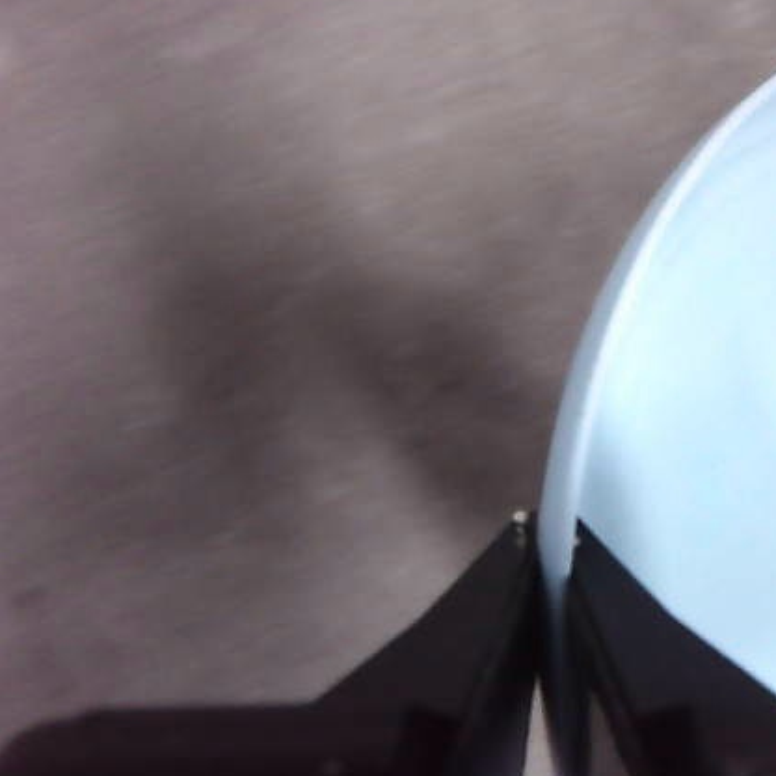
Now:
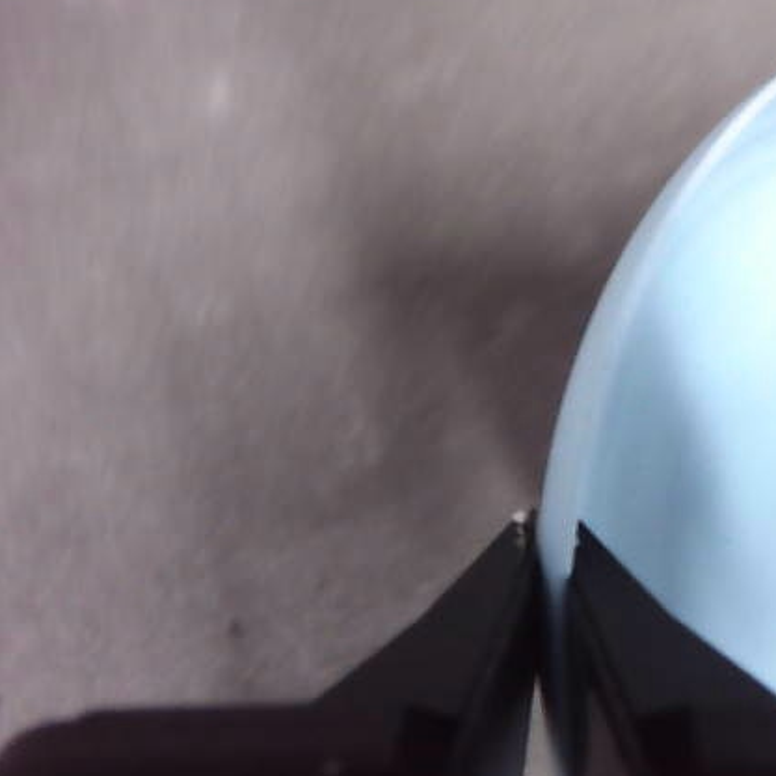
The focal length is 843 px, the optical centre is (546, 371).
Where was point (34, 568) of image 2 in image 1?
out of view
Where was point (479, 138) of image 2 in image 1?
[279, 110]
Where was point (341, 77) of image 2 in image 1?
[130, 42]
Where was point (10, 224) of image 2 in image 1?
out of view
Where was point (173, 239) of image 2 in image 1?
out of view
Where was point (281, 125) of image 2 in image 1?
[64, 88]
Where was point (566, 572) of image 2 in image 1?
on the gripper
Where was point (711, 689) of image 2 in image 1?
on the gripper
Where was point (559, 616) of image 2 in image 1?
on the gripper
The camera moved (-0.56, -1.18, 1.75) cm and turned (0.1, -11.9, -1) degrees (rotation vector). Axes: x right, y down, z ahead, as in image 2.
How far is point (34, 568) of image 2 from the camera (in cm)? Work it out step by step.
Same point in image 1: out of view, so can't triangulate
Depth by eye ≈ 27.2 cm
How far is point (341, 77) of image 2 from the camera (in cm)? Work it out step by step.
Same point in image 1: (130, 42)
Lens distortion: small
Without the rotation = (130, 42) rotated by (-0.1, 11.9, 1) degrees = (335, 63)
Shift in y = 63 - 77 = -14 px
Pixels from centre = 63 - 371 = -308 px
Depth = (focal length · move down - pixels from centre · move ahead) / shift = (843 · (-1.18) - (-308) · 1.75) / (-14) = (-994.74 - (-539)) / (-14) = -455.74 / (-14) = 32.6 cm
